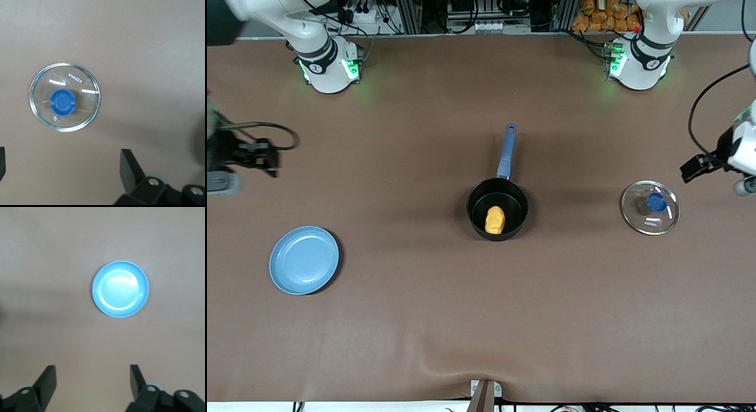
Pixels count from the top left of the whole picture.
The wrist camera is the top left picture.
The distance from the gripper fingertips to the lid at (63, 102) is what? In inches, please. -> About 10.6 inches.
